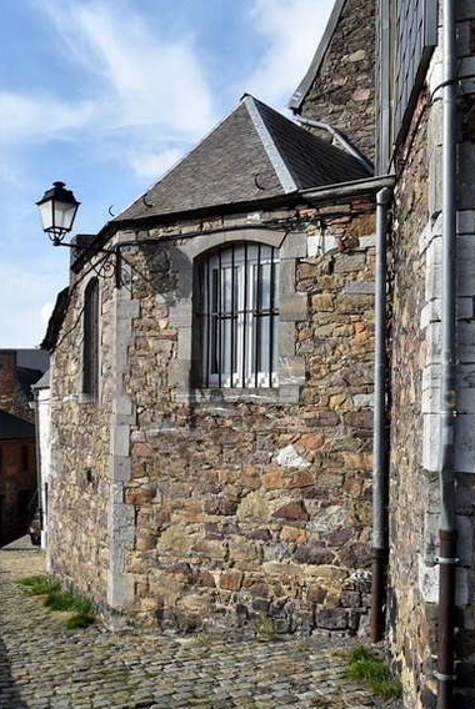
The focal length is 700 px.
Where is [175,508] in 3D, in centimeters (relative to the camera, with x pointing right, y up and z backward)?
(-64, -160, -725)

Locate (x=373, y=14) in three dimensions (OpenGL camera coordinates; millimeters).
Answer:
(1966, 4936, -10157)

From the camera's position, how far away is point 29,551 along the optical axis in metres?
21.9

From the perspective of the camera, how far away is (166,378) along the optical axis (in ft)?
24.5

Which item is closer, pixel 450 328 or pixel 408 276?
pixel 450 328

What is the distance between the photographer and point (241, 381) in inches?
282

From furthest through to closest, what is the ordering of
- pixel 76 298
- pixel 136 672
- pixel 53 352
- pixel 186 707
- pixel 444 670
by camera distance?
pixel 53 352 > pixel 76 298 > pixel 136 672 > pixel 186 707 > pixel 444 670

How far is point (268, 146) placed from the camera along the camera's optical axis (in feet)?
25.5

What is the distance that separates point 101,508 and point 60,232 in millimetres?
3272

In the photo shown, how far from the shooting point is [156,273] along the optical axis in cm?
763

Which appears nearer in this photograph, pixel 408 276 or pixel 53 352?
pixel 408 276

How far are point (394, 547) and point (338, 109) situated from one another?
6811 mm

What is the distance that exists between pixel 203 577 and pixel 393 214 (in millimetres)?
3986

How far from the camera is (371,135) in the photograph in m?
9.81

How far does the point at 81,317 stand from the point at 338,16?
5.88 m

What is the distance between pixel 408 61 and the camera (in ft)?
17.6

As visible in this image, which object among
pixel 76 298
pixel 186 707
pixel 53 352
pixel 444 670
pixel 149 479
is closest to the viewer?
pixel 444 670

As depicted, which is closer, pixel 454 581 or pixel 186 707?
pixel 454 581

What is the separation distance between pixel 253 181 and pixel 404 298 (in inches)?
97.3

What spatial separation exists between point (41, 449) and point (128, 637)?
17.0 metres

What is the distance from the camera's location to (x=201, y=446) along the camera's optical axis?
7149 millimetres

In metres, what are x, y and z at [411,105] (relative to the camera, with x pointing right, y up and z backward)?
(1.28, 1.83, -5.12)

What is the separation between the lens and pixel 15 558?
720 inches
